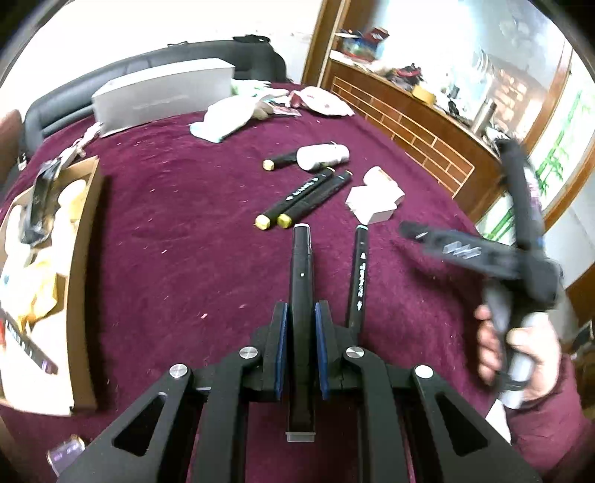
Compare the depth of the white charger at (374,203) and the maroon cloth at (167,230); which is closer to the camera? the maroon cloth
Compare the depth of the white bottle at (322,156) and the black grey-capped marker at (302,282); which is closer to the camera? the black grey-capped marker
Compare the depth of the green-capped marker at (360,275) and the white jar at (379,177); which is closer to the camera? the green-capped marker
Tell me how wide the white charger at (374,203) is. 0.054 m
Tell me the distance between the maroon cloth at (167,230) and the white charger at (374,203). 0.234 m
